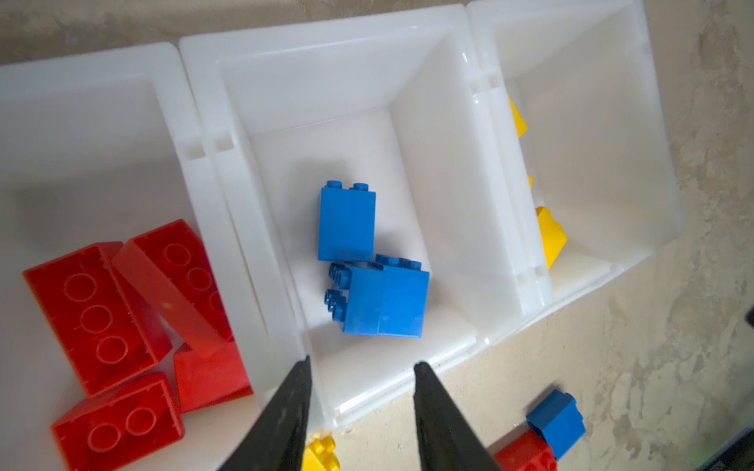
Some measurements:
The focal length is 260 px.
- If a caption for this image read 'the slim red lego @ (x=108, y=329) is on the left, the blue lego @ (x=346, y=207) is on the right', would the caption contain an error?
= no
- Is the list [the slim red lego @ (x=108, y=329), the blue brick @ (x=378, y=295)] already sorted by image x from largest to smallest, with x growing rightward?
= no
